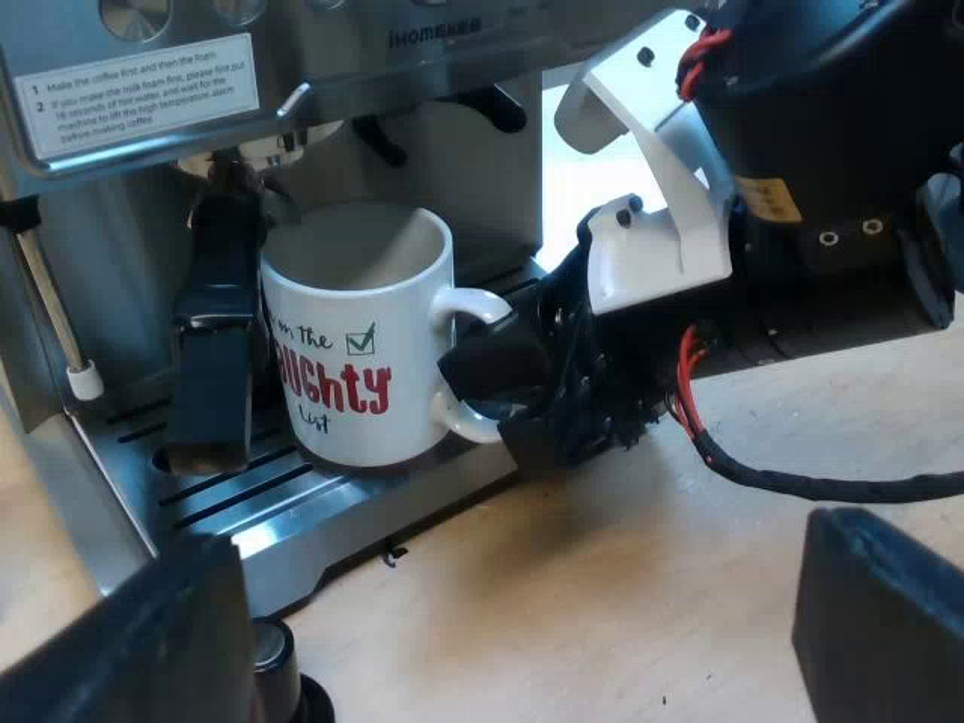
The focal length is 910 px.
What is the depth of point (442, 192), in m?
0.51
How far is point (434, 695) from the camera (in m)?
0.40
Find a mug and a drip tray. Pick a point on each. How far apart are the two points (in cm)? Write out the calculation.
Mug: at (363, 297), depth ≈ 35.3 cm
Drip tray: at (295, 518), depth ≈ 40.1 cm
Offset in the image plane ≈ 10.0 cm
Depth offset = 40.1 - 35.3 = 4.8 cm
Distance = sqrt(offset in the image plane^2 + depth offset^2) = sqrt(10.0^2 + 4.8^2) = 11.1 cm
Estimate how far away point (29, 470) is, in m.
0.48
